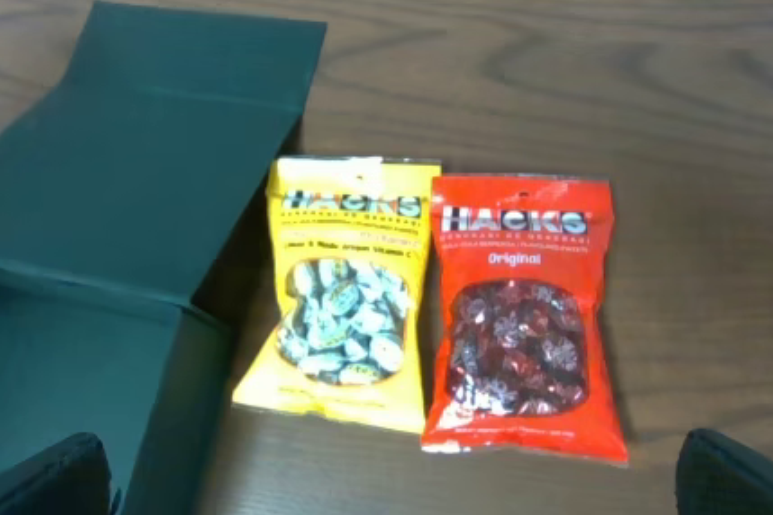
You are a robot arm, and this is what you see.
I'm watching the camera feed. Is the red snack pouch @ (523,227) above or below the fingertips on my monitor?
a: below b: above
b
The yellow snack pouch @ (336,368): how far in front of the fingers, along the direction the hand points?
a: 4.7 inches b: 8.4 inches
b
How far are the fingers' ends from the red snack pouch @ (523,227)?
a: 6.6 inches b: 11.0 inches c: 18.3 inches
b
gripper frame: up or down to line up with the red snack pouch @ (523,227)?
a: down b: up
a
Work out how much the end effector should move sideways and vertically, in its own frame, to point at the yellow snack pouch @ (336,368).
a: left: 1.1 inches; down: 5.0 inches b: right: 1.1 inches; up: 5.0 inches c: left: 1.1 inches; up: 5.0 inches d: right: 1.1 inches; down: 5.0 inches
a
